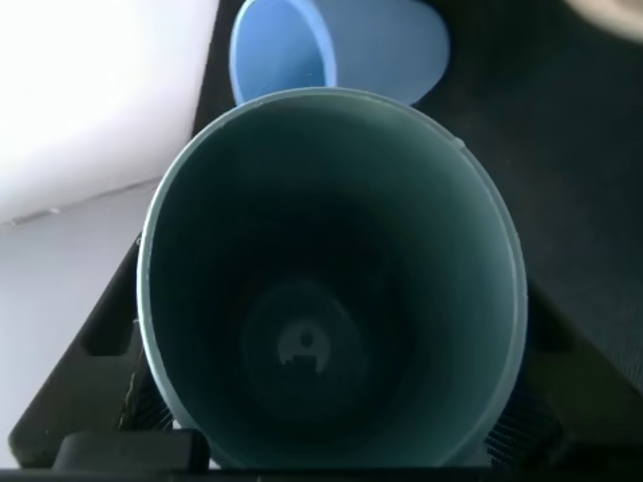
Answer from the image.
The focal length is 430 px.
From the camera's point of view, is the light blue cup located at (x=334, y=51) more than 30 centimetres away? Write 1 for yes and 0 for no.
0
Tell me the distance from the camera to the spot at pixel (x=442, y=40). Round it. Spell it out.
twenty-four centimetres
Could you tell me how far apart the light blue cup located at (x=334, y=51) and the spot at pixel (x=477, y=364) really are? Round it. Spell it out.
thirteen centimetres
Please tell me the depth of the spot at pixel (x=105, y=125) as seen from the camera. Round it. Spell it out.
forty-six centimetres
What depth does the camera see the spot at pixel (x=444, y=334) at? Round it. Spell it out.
eleven centimetres
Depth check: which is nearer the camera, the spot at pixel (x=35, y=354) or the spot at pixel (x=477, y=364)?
the spot at pixel (x=477, y=364)
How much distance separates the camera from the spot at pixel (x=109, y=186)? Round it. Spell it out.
fifty-six centimetres
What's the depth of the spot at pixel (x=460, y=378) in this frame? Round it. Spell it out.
nine centimetres
